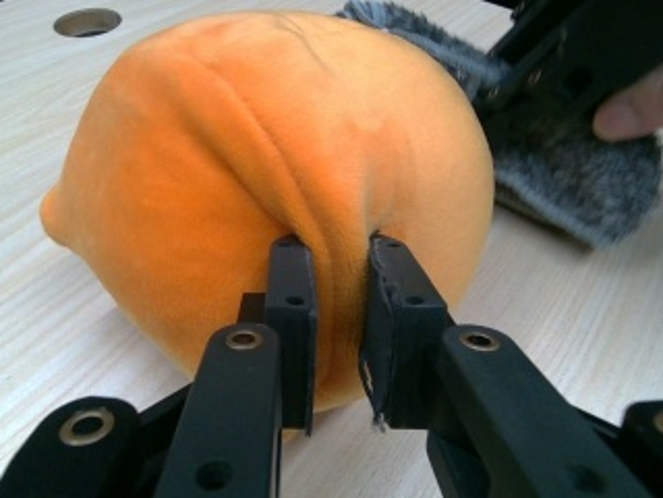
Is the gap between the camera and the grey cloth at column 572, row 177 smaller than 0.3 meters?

Yes

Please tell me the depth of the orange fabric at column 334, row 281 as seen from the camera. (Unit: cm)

9.8 centimeters

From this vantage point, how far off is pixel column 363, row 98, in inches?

4.1 inches

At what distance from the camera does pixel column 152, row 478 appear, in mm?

60 millimeters

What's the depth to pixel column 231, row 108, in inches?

3.6 inches

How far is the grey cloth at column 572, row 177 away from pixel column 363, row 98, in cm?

12.8 centimeters

